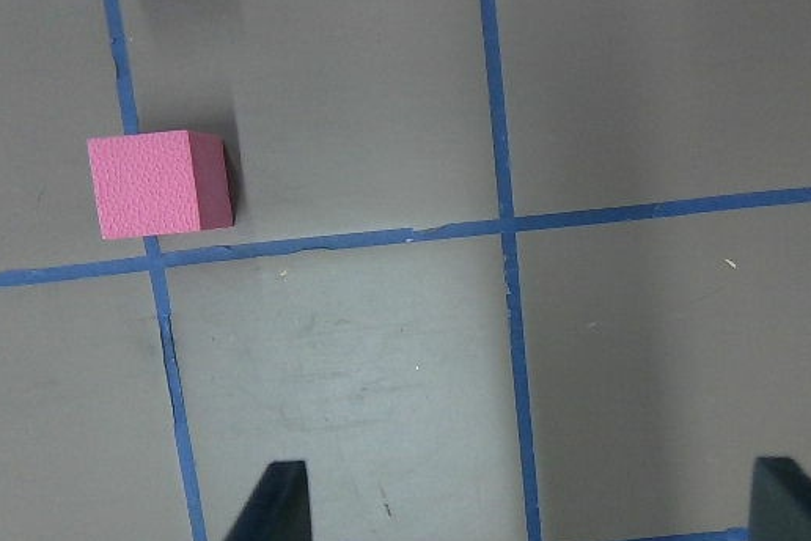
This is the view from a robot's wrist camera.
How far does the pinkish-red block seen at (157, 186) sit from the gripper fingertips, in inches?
13.8

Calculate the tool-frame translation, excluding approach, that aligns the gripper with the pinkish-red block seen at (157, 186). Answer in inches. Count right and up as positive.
(-8.1, 1.7)

